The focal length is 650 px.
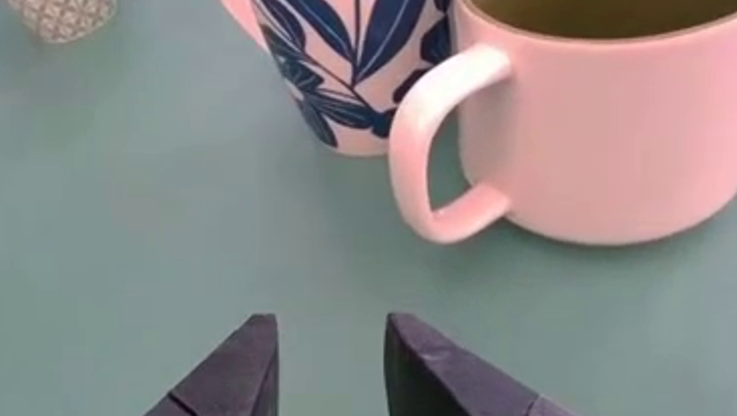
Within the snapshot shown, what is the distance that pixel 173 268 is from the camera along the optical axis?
0.27m

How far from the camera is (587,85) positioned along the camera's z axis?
190 mm

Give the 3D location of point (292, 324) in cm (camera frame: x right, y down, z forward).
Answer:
(-2.9, 4.3, 24.1)

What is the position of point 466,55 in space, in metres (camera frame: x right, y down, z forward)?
(0.028, -0.045, 0.200)

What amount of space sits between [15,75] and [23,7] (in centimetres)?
4.4

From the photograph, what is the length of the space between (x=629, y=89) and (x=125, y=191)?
225 mm

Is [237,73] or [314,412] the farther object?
[237,73]

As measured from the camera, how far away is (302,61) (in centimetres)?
26.1

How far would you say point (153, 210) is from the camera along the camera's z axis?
0.974 ft

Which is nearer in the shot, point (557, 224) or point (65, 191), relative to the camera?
point (557, 224)

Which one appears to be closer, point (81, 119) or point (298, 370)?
point (298, 370)

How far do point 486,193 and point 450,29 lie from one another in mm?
77

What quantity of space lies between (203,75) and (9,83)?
14.6 centimetres

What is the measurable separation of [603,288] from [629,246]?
0.02 m

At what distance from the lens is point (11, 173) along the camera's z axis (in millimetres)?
338

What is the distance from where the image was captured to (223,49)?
0.38 m

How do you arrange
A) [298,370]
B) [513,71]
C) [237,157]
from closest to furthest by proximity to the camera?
[513,71] < [298,370] < [237,157]

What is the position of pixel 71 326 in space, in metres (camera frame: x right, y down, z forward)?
(-0.123, 0.049, 0.257)

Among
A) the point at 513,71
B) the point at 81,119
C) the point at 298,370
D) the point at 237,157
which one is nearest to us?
the point at 513,71

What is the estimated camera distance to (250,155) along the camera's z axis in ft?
1.03

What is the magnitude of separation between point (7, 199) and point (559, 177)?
27.0 cm

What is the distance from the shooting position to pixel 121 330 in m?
0.25

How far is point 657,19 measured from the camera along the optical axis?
10.21 inches
